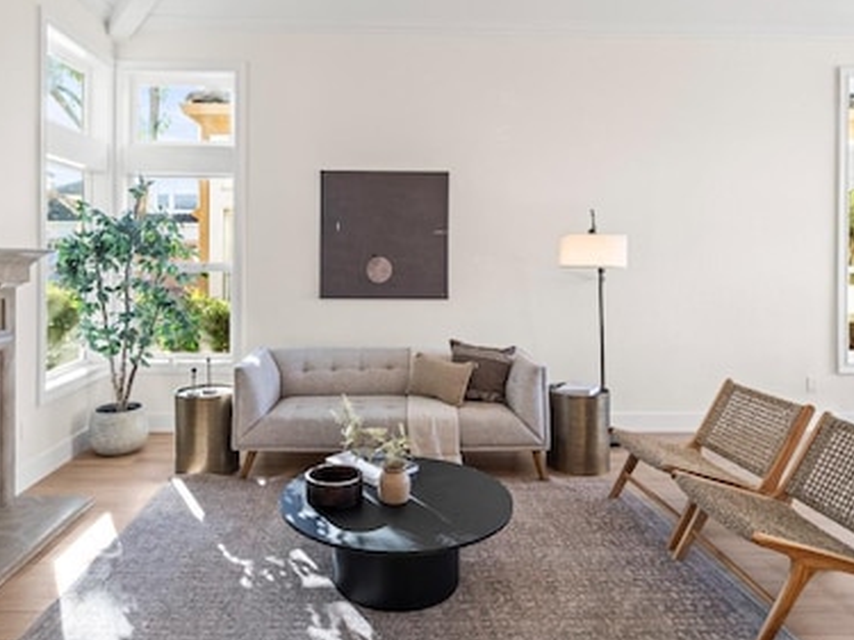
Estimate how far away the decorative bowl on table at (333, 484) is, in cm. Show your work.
Edges: (304, 486), (363, 486)
Real size ≈ 24.3 cm
Size in the image = 363 - 304 = 59 px
Focal length ≈ 590 px
Distance from the camera = focal length * real size / size in the image = 590 * 24.3 / 59 = 243.0 cm
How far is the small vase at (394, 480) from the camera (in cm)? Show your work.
Edges: (395, 460), (395, 506)
Real size ≈ 19.3 cm
Size in the image = 506 - 460 = 46 px
Distance from the camera = focal length * real size / size in the image = 590 * 19.3 / 46 = 247.5 cm
